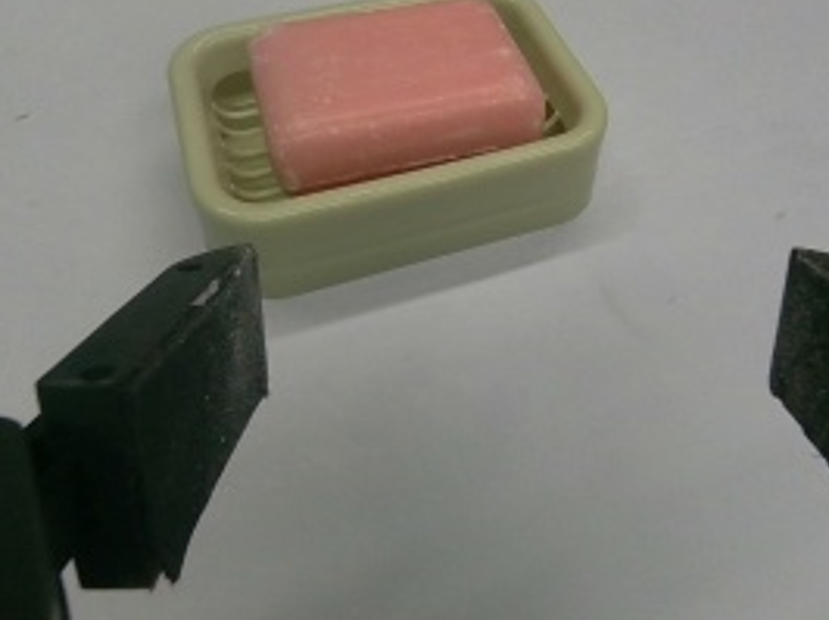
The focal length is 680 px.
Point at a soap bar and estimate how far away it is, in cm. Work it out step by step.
Location: (397, 91)
Edges: (264, 115), (526, 58)
Span in pixels = sqrt((526 - 264)**2 + (115 - 58)**2) = 268 px
Real span ~ 7.4 cm
Depth = focal length * real span / span in pixels = 680 * 7.4 / 268 = 18.8 cm
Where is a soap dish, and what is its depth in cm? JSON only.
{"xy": [419, 207], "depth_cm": 18.6}
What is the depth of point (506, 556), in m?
0.158
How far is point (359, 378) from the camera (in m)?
0.182
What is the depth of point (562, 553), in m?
0.159
